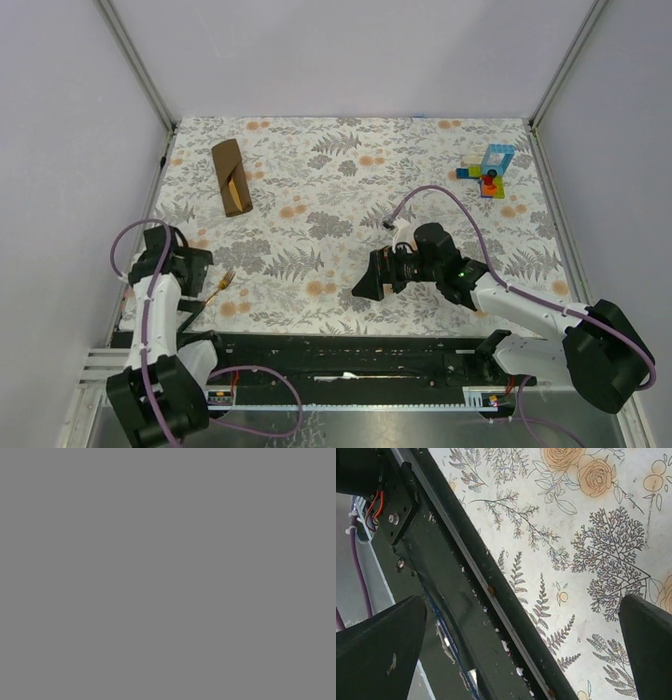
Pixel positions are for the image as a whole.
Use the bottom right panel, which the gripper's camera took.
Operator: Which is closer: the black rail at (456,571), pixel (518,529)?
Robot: Pixel (518,529).
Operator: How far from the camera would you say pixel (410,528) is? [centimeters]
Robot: Approx. 40.5 centimeters.
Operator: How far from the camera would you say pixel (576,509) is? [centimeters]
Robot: Approx. 24.9 centimeters.
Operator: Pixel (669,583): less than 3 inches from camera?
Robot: No.
